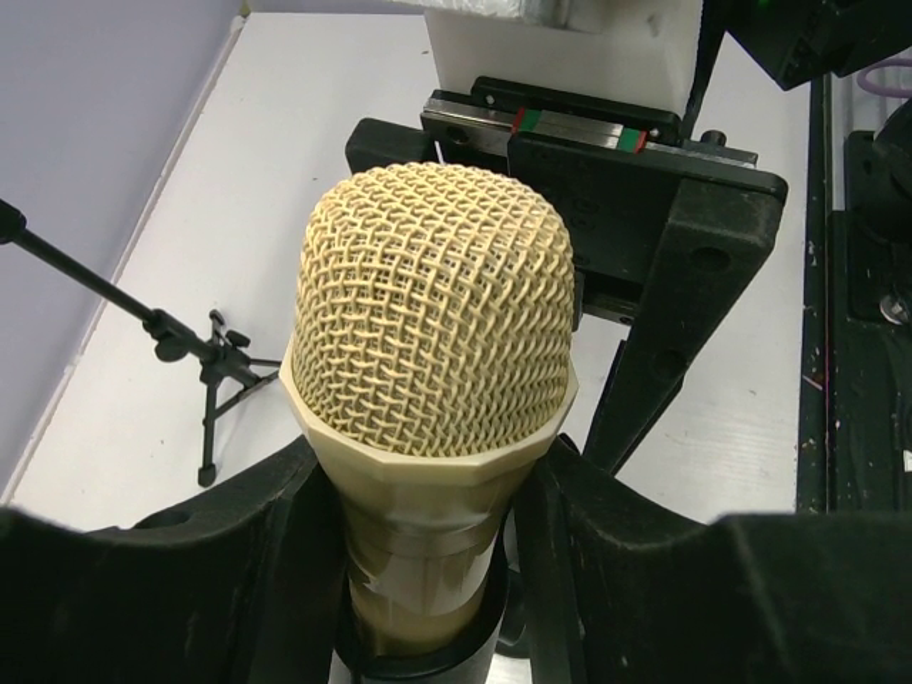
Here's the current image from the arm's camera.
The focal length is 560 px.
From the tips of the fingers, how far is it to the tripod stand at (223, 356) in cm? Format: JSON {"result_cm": 37.2}
